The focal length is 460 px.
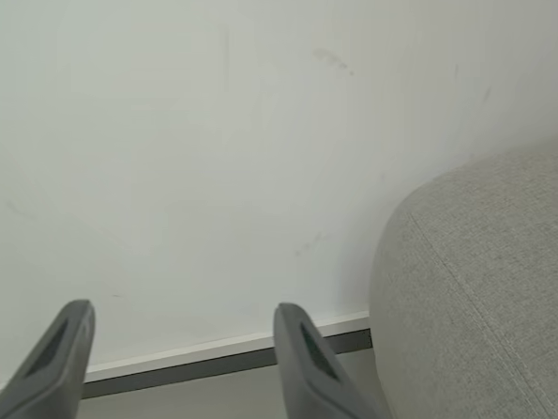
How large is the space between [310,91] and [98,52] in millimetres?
239

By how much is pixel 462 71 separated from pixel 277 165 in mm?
221

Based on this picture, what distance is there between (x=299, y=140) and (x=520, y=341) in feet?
1.159

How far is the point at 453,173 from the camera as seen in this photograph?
46.2cm

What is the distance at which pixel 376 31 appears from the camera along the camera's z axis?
0.536 m

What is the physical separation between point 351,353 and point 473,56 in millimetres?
425

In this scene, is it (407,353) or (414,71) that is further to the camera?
(414,71)

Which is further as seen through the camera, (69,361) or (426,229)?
(426,229)

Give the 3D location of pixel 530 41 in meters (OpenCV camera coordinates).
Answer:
(0.259, -0.172, 0.560)

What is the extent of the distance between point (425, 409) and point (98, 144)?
44.9 cm

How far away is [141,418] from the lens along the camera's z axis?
67.8 centimetres

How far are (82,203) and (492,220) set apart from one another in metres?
0.462

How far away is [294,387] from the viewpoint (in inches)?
3.35

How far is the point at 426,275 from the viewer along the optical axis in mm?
378

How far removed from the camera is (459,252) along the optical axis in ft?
1.201

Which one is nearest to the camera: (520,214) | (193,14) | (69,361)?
(69,361)

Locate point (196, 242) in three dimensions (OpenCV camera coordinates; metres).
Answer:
(-0.114, 0.044, 0.624)

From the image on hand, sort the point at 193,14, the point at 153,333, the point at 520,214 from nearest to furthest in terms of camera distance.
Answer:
the point at 520,214 → the point at 193,14 → the point at 153,333

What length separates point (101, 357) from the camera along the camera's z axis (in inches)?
27.60

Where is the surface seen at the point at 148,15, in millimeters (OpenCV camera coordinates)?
(-138, -203, 498)

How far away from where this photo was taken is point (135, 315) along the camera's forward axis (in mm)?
668

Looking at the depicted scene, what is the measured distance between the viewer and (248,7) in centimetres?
50.9
